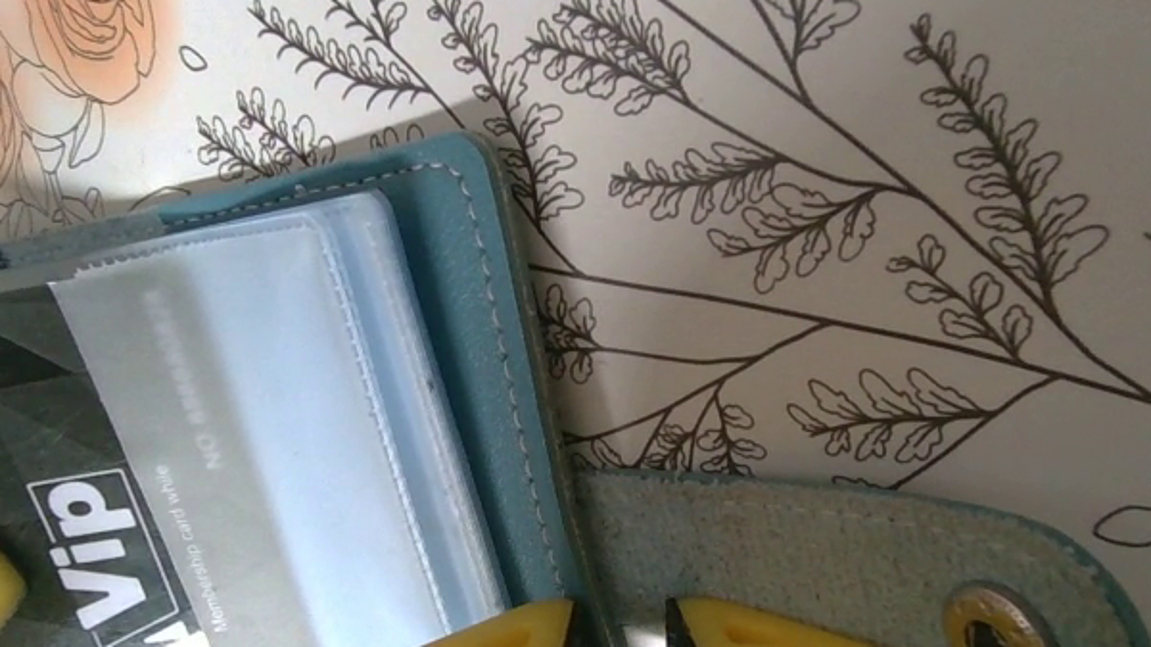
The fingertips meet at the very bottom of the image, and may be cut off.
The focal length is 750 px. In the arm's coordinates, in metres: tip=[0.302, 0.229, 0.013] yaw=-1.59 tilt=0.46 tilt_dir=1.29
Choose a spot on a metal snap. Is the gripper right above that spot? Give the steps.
Metal snap: pixel (998, 642)
Spot straight below the gripper: (637, 620)
Offset right in the picture ≈ 0.040 m
Offset up in the picture ≈ 0.014 m, ignoring height (the point only appears below the landing spot because of the viewpoint)
Picture right, in the arm's axes = (cos(yaw), sin(yaw)) = (cos(-1.59), sin(-1.59)) = (-0.019, -1.000)
Picture up, in the arm's axes = (-sin(yaw), cos(yaw)) = (1.000, -0.019)
Move = offset right · picture right + offset up · picture up = 0.040 · (-0.019, -1.000) + 0.014 · (1.000, -0.019) = (0.013, -0.040) m
Target = tip + move = (0.302, 0.229) + (0.013, -0.040) = (0.315, 0.189) m
Length of the move = √(0.013² + (-0.040)²) = 0.042 m
Lined up (within 0.02 m)? 0.042 ≥ 0.02, so no
